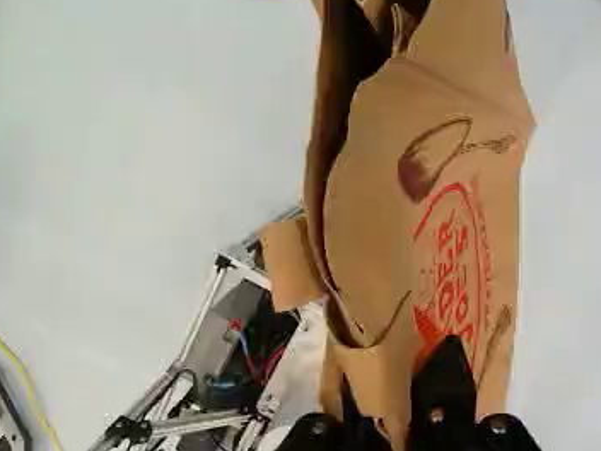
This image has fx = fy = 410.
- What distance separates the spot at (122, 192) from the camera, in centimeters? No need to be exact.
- 142 cm
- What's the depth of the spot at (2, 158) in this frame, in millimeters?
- 1481 mm
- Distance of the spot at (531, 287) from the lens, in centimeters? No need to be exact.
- 117 cm
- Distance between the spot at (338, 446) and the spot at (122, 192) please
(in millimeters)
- 1416 mm
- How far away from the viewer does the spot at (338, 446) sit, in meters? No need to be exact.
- 0.12 m
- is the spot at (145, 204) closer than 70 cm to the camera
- No
